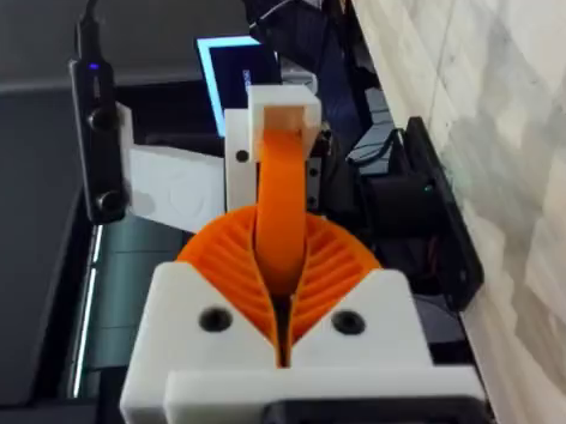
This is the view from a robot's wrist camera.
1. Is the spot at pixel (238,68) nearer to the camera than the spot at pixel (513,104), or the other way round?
The spot at pixel (513,104)
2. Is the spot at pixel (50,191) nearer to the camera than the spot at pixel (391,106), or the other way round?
The spot at pixel (391,106)
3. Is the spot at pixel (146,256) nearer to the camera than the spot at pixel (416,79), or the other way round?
The spot at pixel (416,79)
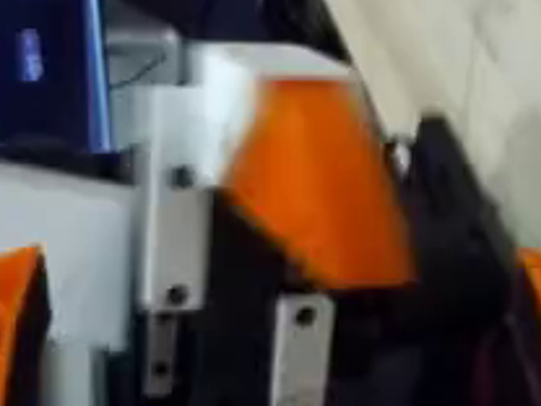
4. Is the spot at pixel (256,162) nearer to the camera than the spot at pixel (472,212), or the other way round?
The spot at pixel (256,162)
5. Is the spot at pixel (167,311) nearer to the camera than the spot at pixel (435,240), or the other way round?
The spot at pixel (167,311)
